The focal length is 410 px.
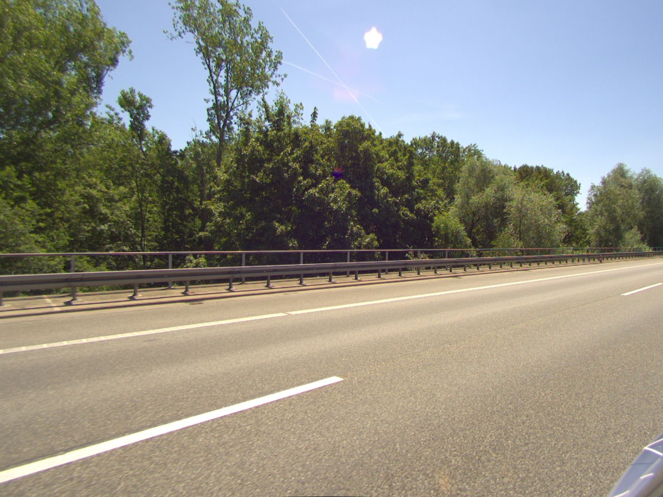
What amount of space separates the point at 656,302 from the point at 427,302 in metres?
5.87

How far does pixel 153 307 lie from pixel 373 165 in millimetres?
18065

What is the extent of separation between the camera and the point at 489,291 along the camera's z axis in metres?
12.8

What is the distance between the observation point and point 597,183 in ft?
181

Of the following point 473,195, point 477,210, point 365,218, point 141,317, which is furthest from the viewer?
point 477,210

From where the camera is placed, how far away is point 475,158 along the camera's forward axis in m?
44.1

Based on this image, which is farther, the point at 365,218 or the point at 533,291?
the point at 365,218

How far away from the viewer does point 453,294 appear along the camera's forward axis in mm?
11847

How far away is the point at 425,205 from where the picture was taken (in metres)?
25.6

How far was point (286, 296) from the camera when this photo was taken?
11.2 metres

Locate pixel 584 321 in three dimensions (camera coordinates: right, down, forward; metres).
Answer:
(4.81, 1.34, 7.91)

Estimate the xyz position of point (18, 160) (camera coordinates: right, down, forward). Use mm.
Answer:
(-22029, -6007, 28688)

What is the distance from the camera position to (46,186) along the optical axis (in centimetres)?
2862

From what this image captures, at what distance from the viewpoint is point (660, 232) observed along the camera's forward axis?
69103 millimetres

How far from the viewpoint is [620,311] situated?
9176mm

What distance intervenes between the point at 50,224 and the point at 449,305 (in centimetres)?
2890

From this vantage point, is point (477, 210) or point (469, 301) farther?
point (477, 210)

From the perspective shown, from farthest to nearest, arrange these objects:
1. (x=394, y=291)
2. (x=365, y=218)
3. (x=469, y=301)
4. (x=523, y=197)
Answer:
(x=523, y=197) → (x=365, y=218) → (x=394, y=291) → (x=469, y=301)

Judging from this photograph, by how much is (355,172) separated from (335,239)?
5258 millimetres

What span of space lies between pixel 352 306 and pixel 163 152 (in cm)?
2678

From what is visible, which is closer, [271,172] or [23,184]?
[271,172]

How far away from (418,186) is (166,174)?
1842 cm

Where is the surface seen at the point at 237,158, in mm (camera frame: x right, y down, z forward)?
(-4704, -4332, 20403)
